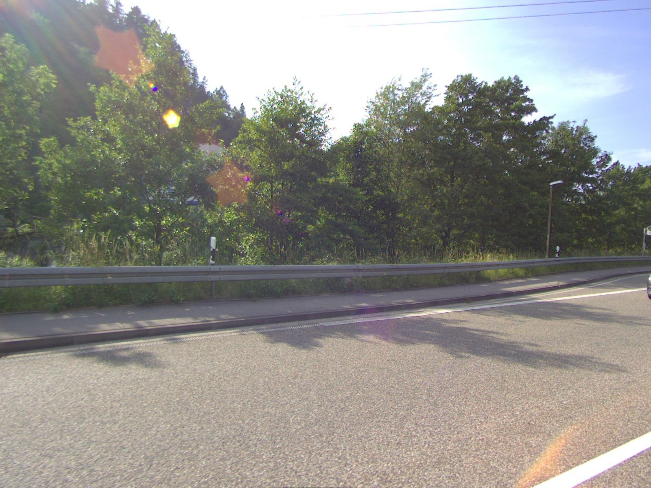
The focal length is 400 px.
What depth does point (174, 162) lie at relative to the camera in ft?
34.9

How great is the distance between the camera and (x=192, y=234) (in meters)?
10.9

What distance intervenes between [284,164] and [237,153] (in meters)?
1.61

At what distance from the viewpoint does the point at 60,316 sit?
636 cm

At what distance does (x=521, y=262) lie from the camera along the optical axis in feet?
58.8

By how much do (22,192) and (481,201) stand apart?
82.6 ft

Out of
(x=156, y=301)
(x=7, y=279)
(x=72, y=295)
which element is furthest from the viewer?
(x=156, y=301)

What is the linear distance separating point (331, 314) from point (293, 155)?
805 cm

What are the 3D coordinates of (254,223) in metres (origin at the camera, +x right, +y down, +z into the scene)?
(-2.39, -0.64, 13.28)

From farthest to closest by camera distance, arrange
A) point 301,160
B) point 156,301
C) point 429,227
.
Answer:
point 429,227, point 301,160, point 156,301

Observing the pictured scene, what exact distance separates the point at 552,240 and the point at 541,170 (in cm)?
641

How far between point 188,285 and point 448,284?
8.02m

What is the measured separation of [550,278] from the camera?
16.6 m

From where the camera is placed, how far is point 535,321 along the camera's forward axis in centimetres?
802

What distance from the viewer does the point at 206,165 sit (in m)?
12.6

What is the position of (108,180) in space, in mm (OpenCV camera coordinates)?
(-5847, -1643, 10653)

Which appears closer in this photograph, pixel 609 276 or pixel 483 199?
pixel 609 276

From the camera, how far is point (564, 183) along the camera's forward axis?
103 feet

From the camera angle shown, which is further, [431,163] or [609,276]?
[431,163]

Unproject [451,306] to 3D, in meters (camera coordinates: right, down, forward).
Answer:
(2.96, 1.42, 9.53)

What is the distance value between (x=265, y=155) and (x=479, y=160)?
48.8ft

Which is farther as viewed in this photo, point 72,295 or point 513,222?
point 513,222

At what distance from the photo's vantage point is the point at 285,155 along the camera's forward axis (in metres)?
14.8
